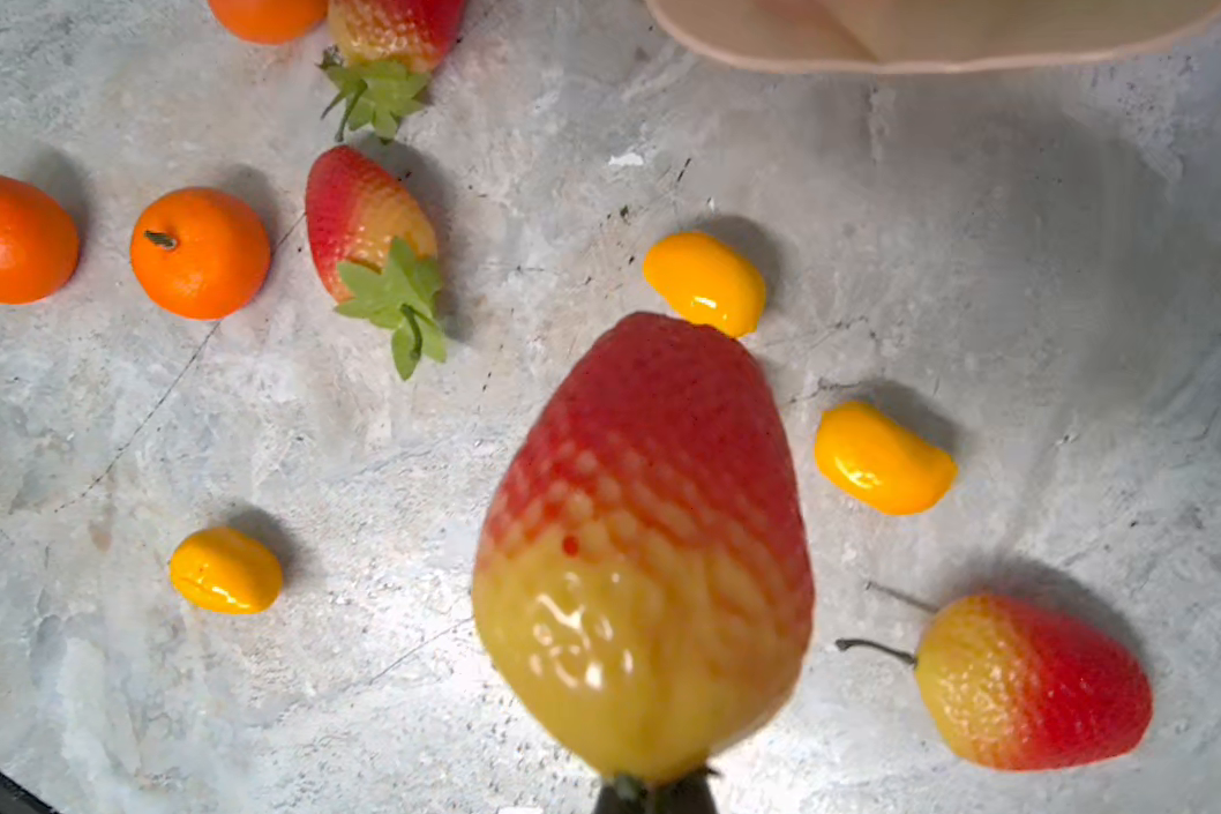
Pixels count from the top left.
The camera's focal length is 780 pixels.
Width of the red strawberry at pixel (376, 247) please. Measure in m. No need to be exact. 0.04 m
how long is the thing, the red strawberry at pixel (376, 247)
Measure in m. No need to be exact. 0.07 m
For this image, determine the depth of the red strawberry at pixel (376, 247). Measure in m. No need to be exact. 0.24 m
